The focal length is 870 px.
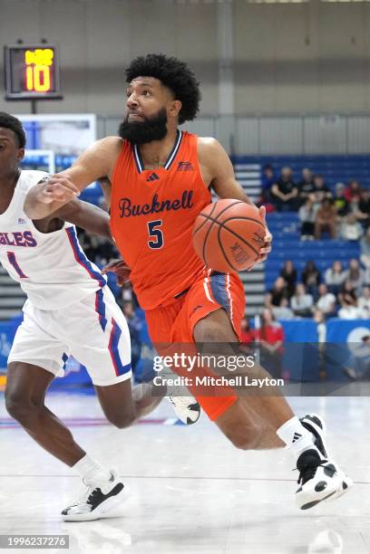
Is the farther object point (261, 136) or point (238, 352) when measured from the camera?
point (261, 136)

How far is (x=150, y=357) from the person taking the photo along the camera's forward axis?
38.6 ft

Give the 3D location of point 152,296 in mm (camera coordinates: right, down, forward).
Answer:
(-177, 107, 4770)

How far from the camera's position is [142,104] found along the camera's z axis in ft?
15.6

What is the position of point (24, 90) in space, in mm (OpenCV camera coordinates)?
(-2407, -2787, 12938)

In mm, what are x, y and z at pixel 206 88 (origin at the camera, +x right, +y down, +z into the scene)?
(560, -4972, 22750)

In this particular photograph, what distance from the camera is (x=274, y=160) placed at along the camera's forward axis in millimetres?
22172

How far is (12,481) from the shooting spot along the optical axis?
19.6 feet

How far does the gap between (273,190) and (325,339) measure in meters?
7.59

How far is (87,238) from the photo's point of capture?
53.8 feet

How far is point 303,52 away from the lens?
74.4 feet

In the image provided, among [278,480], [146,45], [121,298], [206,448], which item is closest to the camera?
[278,480]

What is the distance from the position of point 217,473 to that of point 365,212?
12628 mm

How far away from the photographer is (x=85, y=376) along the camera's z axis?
12.1 metres

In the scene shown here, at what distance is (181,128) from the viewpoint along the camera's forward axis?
21.5 meters

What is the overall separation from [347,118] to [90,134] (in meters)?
10.7

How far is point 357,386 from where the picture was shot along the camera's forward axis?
38.3ft

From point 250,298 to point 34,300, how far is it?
12.6 m

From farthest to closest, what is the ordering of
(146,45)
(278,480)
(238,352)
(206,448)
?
(146,45), (206,448), (278,480), (238,352)

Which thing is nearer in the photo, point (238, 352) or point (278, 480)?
point (238, 352)

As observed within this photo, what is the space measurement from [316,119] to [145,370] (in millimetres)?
13225

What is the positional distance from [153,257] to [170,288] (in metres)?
0.19

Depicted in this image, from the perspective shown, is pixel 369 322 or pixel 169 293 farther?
pixel 369 322
